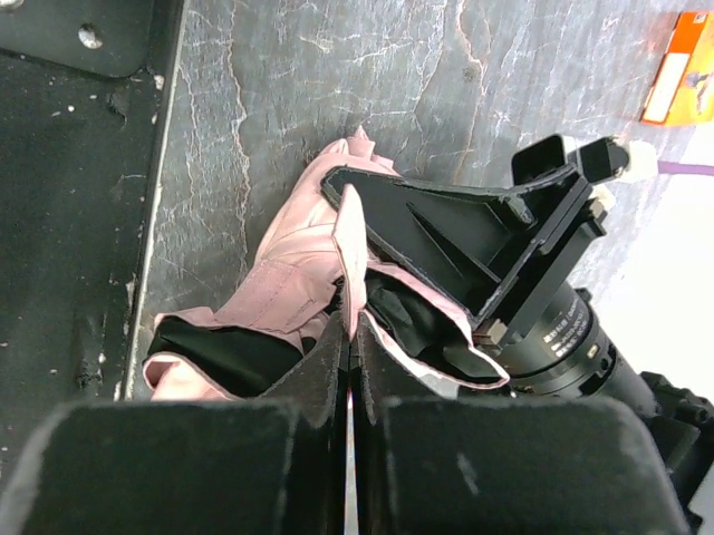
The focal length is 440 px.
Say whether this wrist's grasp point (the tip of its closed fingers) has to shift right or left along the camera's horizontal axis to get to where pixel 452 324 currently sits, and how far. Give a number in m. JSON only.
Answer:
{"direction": "right", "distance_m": 0.038}

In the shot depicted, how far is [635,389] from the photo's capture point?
0.214 m

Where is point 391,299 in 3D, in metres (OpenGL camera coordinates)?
(0.013, -0.011, -0.160)

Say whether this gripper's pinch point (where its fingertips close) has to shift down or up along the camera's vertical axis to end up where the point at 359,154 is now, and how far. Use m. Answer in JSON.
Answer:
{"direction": "up", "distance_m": 0.068}

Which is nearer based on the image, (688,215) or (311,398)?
(311,398)

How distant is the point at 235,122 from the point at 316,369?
0.115 metres

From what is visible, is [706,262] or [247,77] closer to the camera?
[247,77]

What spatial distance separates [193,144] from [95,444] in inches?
5.86

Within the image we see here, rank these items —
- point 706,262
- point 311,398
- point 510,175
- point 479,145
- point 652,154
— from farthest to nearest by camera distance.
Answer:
1. point 706,262
2. point 510,175
3. point 479,145
4. point 652,154
5. point 311,398

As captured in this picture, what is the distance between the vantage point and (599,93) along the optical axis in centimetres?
36.2

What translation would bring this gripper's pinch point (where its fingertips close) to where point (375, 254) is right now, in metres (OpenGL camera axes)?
(0.010, 0.023, -0.019)

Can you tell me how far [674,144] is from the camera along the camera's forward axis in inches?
22.06

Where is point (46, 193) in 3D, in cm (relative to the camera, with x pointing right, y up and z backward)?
(-9.7, 2.4, -13.6)

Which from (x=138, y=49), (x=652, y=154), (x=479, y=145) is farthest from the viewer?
(x=479, y=145)

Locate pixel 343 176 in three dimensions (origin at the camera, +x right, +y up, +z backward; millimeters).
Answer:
(-5, 35, -165)

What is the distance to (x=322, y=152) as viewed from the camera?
0.188 m

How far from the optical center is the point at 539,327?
0.649 feet

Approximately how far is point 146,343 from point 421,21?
0.194 metres

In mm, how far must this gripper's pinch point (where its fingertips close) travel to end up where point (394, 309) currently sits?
20

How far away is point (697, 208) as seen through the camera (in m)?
0.623

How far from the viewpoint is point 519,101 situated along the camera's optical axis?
0.290 metres

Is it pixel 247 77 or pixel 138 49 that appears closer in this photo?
pixel 138 49

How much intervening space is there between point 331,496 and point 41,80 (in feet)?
0.453

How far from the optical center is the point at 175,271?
178 mm

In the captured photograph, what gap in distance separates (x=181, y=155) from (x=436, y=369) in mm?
123

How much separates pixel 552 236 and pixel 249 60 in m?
0.142

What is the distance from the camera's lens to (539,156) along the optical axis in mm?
256
